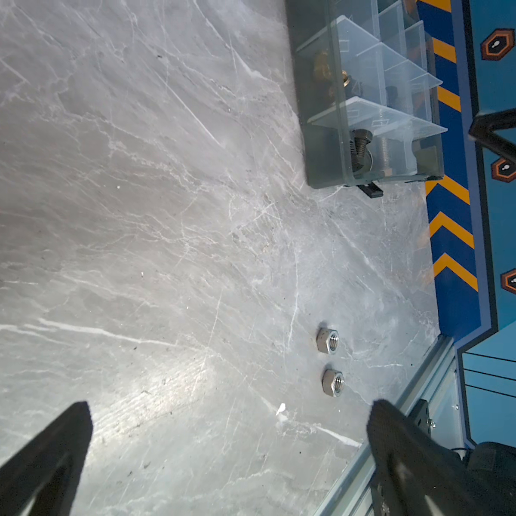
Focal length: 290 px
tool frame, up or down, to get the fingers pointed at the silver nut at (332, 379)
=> down
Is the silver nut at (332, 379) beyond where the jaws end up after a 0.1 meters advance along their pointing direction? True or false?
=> True.
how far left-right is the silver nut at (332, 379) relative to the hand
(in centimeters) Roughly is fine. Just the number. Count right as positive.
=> 10
